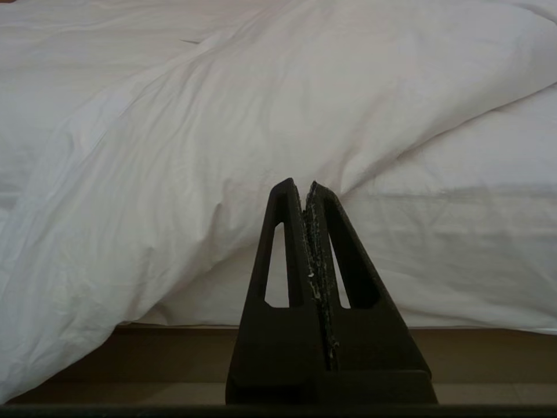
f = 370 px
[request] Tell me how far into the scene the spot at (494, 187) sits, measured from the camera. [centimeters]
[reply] Roughly 42.5cm.
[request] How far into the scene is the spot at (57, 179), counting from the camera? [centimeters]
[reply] Roughly 40.9cm.
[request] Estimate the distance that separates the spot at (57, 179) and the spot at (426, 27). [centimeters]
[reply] Roughly 48.3cm.
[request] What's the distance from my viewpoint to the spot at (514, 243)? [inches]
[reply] Roughly 17.8in.
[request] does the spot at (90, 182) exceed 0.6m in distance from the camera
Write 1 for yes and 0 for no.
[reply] 0
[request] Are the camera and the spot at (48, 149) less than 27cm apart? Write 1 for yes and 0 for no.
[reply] 0
